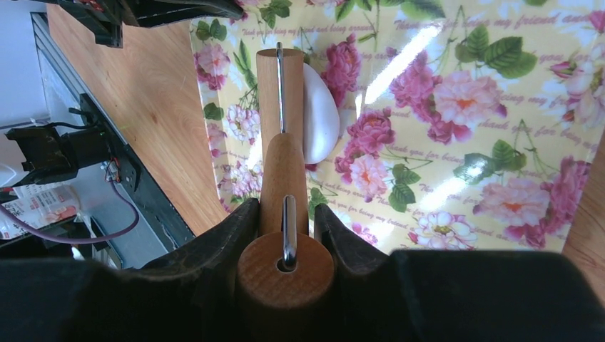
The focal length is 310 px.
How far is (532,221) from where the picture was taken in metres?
0.170

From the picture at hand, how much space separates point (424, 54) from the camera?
17.6 cm

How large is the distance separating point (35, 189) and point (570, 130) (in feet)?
3.561

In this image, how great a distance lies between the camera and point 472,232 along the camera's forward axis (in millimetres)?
193

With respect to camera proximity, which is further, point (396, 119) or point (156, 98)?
point (156, 98)

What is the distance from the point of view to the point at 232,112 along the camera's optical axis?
0.992ft

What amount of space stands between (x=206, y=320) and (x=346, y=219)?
0.200 meters

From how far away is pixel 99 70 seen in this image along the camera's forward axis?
48.3 cm

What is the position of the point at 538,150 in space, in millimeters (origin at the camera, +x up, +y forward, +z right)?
(10, 158, 124)

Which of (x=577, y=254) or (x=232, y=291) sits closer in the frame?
(x=232, y=291)

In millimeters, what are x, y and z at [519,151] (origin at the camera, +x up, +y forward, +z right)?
(10, 163, 118)

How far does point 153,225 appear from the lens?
1.820ft

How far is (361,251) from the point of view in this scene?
0.288ft

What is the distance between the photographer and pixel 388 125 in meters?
0.204

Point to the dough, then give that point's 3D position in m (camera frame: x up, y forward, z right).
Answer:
[319,114], at (0.036, 0.201, 0.014)

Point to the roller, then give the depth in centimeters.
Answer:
(268, 92), 18.4 centimeters

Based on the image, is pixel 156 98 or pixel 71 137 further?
pixel 71 137

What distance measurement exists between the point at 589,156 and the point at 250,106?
0.234 meters

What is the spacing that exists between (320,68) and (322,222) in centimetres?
14.1
